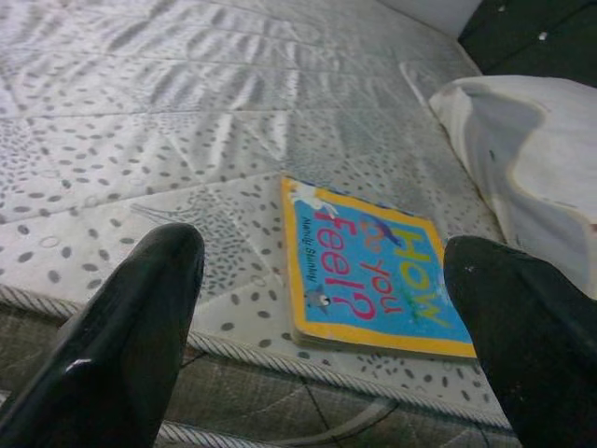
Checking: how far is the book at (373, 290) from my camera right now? 326 millimeters
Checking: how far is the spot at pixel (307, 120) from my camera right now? 497 millimeters
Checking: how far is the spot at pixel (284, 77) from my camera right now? 561 millimeters
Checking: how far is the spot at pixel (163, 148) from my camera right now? 343 millimeters
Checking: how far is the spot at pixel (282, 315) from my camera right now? 277 millimeters
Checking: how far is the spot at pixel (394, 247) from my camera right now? 381 millimeters
